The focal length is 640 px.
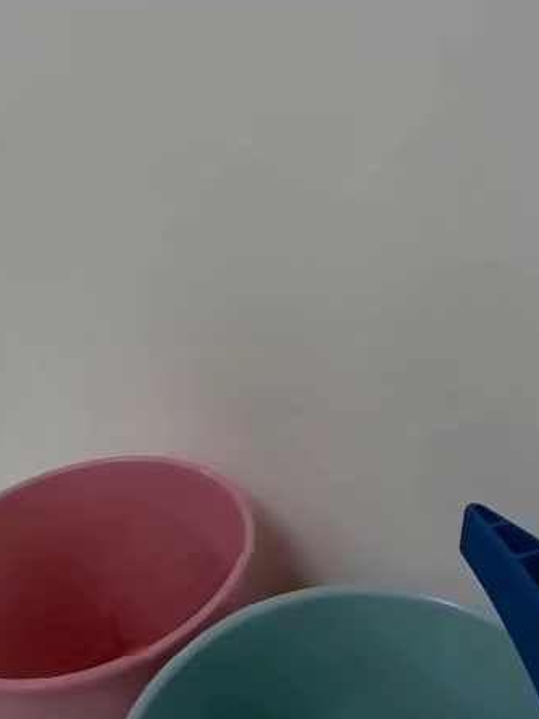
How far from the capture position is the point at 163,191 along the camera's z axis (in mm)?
318

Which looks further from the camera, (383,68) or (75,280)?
(75,280)

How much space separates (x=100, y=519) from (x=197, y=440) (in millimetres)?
75

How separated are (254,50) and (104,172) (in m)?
0.133

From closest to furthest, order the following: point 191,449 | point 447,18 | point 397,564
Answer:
1. point 447,18
2. point 397,564
3. point 191,449

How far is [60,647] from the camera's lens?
38.0 cm

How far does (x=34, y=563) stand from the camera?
1.185ft

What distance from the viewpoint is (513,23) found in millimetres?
185

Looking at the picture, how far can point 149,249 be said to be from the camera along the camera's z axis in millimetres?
345

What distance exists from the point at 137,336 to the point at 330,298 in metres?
0.157

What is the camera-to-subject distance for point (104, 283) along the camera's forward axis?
0.390 meters

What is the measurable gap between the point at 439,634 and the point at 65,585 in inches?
9.15

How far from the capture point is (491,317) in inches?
8.82

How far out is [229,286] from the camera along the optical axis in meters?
0.309

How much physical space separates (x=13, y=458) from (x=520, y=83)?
56.4cm

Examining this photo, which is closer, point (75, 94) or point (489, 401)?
point (489, 401)

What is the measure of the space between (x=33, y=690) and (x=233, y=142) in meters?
0.233

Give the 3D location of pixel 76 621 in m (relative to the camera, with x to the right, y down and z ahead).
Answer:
(-0.120, 0.163, 0.387)

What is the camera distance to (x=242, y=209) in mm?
285

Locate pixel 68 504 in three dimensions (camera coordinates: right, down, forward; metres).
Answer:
(-0.118, 0.085, 0.366)

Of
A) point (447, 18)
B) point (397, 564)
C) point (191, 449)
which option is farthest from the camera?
point (191, 449)

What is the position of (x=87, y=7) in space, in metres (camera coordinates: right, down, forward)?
(-0.091, -0.177, 0.308)
